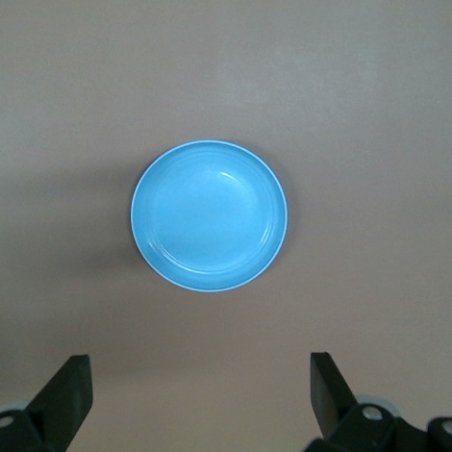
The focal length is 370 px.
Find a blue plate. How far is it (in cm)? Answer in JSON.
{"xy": [210, 213], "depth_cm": 48.9}
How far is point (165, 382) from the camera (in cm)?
55.3
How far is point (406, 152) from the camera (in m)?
0.481
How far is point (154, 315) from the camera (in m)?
0.528
